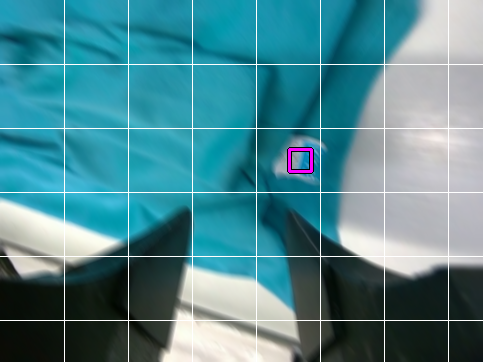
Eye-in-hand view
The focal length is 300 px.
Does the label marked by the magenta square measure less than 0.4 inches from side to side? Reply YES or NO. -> NO
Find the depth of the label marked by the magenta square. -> 7 inches
